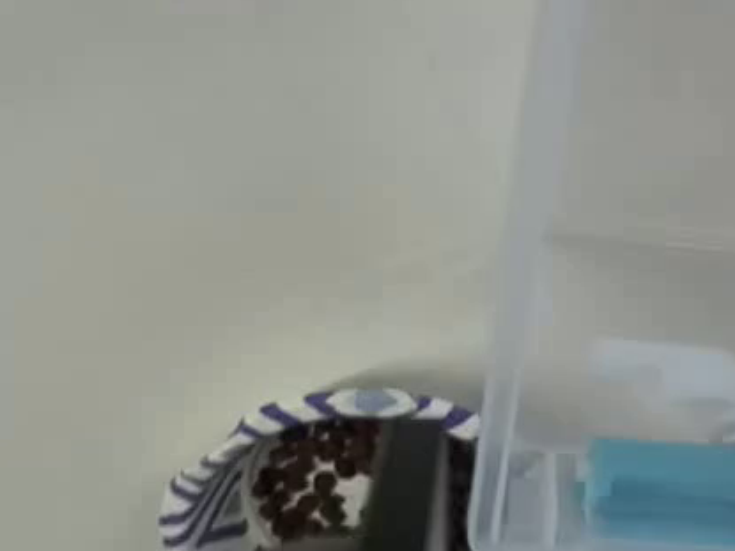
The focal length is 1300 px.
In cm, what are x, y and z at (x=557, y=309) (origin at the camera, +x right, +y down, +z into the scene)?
(6.6, 1.2, 44.4)

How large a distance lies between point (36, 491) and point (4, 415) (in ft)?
0.122

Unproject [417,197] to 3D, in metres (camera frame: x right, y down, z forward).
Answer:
(0.017, -0.025, 0.424)

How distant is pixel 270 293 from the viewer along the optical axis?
449mm

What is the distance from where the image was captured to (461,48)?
39.5cm

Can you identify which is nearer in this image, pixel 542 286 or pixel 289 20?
pixel 289 20

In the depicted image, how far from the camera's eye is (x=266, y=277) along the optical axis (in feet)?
1.462

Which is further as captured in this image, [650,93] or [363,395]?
[363,395]

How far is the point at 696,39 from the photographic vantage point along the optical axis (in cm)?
38.8

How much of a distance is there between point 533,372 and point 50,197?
17.3cm

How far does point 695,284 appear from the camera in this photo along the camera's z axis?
1.425 ft

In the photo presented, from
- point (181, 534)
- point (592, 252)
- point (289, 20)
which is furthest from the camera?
point (181, 534)

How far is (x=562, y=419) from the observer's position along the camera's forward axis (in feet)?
1.532

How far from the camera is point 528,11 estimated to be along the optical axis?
38.7cm

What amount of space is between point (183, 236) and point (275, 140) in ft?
0.160

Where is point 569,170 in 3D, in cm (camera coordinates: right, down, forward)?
(6.5, -3.3, 41.4)

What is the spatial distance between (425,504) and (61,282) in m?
0.335

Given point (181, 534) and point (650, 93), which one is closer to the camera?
point (650, 93)

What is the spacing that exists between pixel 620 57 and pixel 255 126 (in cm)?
11.5

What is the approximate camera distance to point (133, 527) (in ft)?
1.686

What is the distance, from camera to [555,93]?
0.389 meters

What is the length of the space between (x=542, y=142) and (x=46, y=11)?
151 millimetres

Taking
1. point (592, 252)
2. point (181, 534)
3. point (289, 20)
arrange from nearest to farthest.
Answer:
point (289, 20) → point (592, 252) → point (181, 534)
